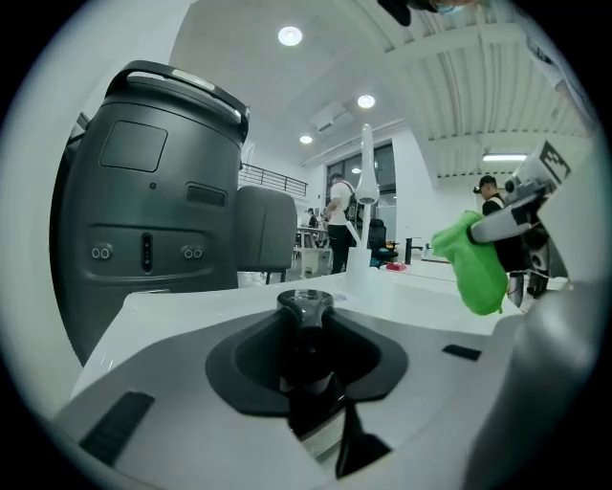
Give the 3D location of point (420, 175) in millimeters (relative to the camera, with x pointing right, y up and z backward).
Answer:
(3336, 1845, -3252)

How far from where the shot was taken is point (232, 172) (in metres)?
0.42

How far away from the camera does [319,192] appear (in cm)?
616.0

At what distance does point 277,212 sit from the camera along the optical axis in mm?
706

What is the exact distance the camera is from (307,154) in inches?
237.20

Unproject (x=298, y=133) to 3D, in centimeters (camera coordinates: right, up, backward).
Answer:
(-18.2, 408.0, -477.9)

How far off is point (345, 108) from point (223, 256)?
525.5 cm

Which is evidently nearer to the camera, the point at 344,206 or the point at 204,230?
the point at 204,230

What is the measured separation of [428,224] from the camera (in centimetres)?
320.6

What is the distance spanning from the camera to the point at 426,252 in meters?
1.54

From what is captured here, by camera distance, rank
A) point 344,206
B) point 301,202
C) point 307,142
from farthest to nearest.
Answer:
1. point 301,202
2. point 307,142
3. point 344,206

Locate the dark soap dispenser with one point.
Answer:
(306, 309)

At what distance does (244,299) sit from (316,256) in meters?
2.26

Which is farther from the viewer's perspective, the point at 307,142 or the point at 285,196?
the point at 307,142

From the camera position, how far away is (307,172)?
660.7cm

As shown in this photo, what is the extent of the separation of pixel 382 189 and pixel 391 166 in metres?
0.85

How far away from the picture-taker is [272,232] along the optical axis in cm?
71.5

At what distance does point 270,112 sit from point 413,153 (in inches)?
184.80
